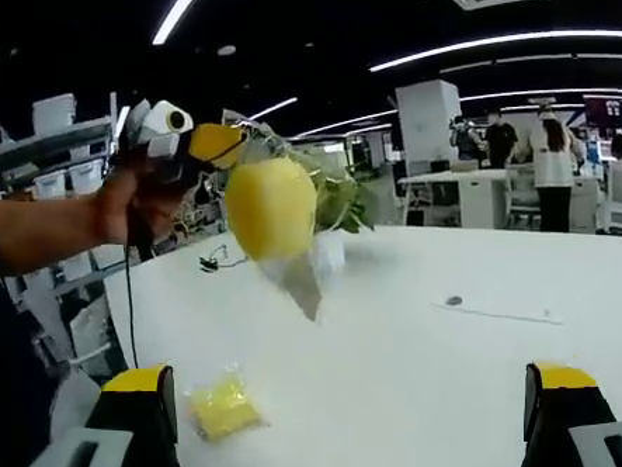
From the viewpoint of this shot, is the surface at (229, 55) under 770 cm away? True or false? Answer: True.
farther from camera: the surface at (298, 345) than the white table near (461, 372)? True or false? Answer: True.
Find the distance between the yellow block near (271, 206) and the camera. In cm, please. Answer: The camera is 19.5 cm from the yellow block near (271, 206).
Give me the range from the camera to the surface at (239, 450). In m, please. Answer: It's about 0.313 m away.
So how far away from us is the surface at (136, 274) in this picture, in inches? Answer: Close to 53.7 in.
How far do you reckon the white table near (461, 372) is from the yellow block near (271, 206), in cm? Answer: About 38.4 cm, straight-line.
